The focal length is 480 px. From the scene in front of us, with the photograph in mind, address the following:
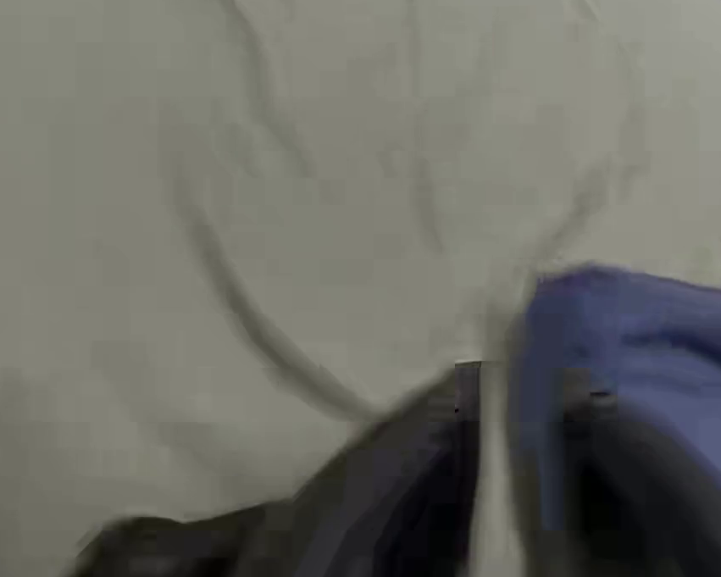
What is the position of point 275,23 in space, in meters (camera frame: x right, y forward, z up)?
(-0.059, 0.263, 0.153)

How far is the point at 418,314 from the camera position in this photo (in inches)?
8.50

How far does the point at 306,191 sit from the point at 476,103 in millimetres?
140

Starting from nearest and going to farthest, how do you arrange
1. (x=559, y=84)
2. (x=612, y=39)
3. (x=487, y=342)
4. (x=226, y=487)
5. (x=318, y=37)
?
1. (x=226, y=487)
2. (x=487, y=342)
3. (x=318, y=37)
4. (x=559, y=84)
5. (x=612, y=39)

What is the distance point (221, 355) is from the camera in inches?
7.12

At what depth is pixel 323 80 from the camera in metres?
0.26

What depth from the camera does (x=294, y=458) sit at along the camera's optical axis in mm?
174

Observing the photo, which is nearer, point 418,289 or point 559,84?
point 418,289

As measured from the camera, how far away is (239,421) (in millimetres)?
173

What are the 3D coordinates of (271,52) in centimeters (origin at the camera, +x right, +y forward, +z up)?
(-5.6, 25.2, 12.7)

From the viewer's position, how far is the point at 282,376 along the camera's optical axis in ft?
0.61

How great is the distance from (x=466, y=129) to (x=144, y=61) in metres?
0.19

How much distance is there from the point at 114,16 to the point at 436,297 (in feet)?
0.75

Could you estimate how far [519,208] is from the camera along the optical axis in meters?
0.26

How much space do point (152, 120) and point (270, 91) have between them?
0.215ft

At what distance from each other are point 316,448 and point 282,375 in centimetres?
2.9

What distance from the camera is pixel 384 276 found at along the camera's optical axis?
8.59 inches

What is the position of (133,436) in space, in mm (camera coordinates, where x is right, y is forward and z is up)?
(-80, 158, -54)

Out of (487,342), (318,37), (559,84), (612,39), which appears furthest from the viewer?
(612,39)

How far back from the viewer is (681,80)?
1.389 feet

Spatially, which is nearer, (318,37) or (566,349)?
(566,349)

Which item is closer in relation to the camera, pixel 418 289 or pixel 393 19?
pixel 418 289

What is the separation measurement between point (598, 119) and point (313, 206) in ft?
0.81
